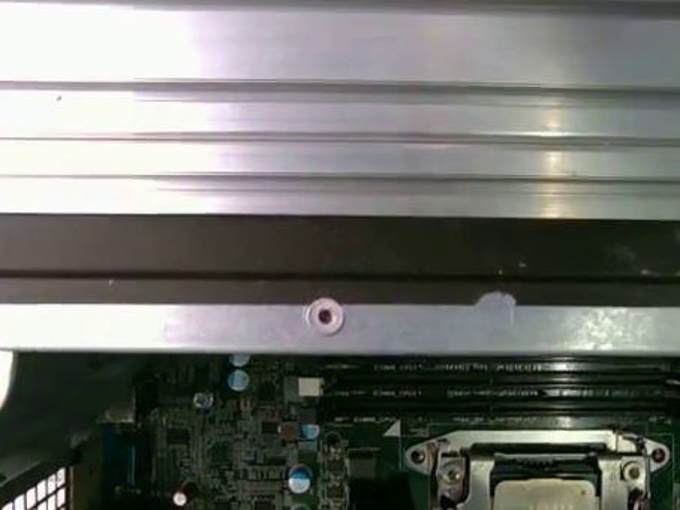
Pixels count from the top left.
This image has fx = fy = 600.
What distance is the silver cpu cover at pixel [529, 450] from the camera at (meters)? 0.222 meters.
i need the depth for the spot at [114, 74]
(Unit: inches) 10.1 inches.
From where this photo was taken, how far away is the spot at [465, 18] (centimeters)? 25.9 centimeters.
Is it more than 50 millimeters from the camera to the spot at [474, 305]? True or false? True.
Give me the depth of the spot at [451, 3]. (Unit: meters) 0.259 meters.
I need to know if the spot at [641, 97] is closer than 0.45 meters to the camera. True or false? True.
